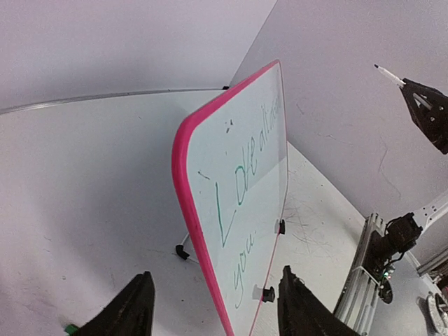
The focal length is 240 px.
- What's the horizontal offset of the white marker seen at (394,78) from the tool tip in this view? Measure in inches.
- 9.2 in to the right
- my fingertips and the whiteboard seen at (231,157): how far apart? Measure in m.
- 0.102 m
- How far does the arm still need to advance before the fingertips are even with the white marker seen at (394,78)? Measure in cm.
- 20.6 cm
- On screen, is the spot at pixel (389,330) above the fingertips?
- no
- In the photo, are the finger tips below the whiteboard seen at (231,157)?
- yes
